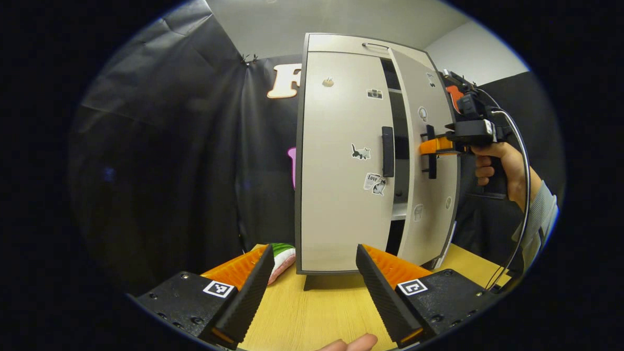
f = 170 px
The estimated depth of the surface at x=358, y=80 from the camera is 41 cm.
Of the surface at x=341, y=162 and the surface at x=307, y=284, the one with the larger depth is the surface at x=307, y=284.
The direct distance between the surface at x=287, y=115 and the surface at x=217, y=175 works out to 50 cm.
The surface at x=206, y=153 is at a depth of 60 cm.
